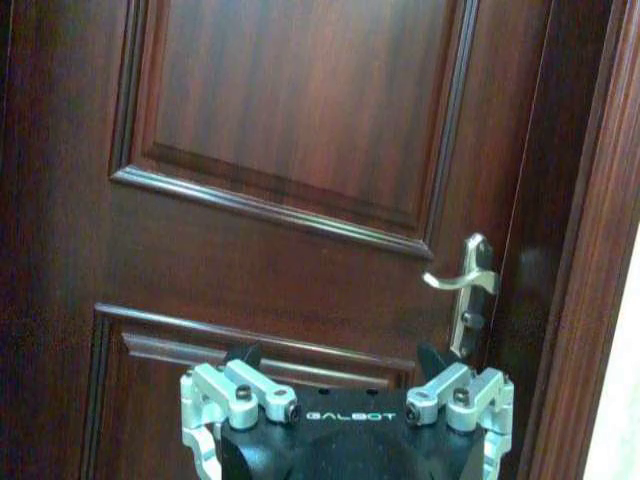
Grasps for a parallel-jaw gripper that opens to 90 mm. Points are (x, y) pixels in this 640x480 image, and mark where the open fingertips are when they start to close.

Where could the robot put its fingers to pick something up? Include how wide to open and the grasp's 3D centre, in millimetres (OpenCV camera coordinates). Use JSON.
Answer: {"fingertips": [[448, 292], [451, 262]], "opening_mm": 34, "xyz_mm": [182, 37, 480]}

